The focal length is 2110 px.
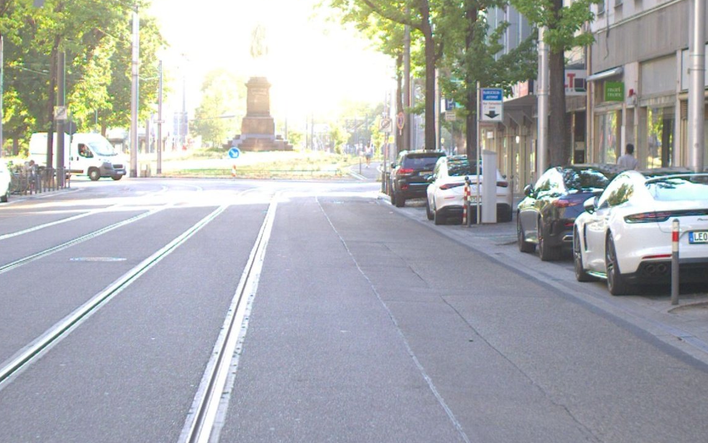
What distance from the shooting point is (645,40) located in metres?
55.7

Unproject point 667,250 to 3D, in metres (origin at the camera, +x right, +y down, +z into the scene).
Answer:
(3.36, 0.31, 22.65)

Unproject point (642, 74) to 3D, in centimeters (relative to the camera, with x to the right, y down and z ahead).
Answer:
(766, -388, 5597)

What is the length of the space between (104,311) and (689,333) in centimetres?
537

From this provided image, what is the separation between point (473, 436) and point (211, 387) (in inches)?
110

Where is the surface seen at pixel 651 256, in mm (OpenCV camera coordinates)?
(3209, 381, 22825)

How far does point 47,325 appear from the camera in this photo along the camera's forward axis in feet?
58.8

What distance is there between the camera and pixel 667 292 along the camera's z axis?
23777 mm

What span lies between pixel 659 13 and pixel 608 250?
28.6m

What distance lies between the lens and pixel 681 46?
164 feet

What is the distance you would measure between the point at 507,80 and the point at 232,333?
37626 millimetres

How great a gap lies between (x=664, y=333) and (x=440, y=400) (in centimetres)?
614

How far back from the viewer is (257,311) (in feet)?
66.8

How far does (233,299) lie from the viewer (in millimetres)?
21288

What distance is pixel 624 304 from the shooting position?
72.0ft

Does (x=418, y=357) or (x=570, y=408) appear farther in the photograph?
(x=418, y=357)

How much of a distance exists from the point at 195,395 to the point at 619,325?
6.99m

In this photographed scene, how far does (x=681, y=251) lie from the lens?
22.6m

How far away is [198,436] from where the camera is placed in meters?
11.3
